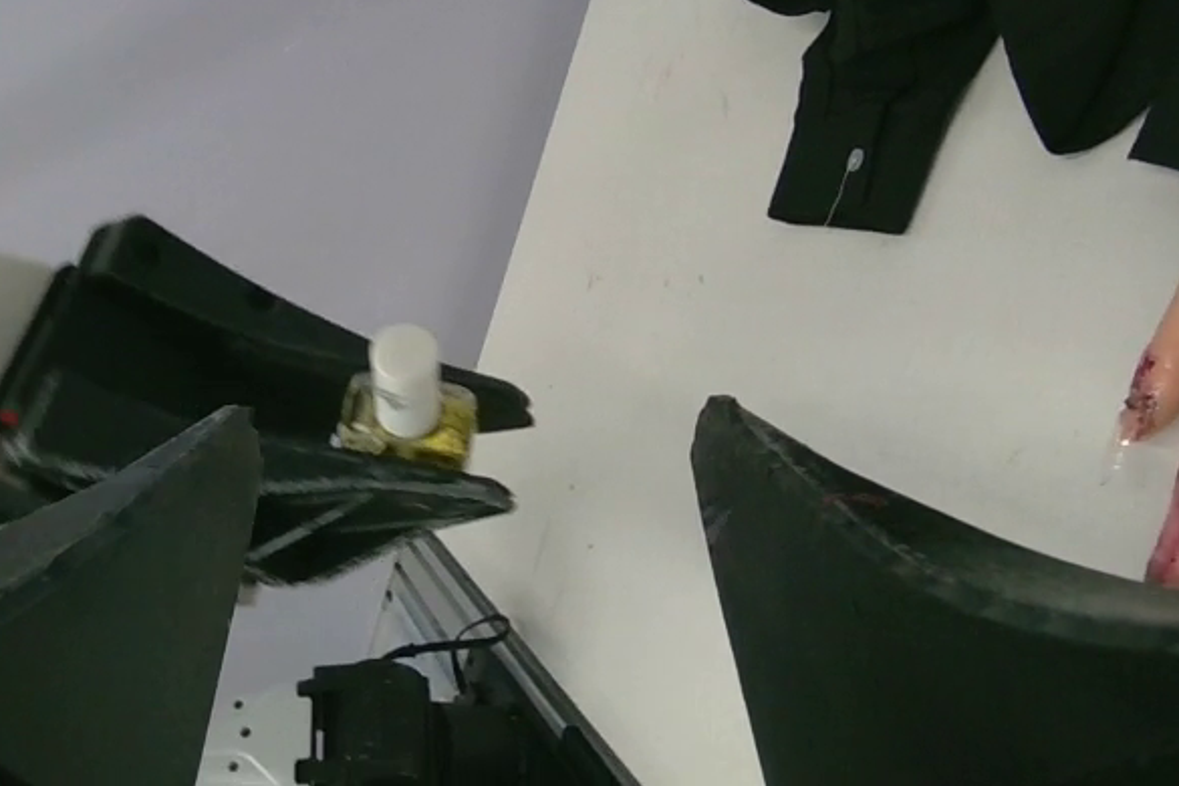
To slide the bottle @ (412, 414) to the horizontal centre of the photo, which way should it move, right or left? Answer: right
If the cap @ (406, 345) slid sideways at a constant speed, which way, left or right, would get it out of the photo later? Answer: right
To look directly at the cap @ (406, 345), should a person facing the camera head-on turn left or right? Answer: right
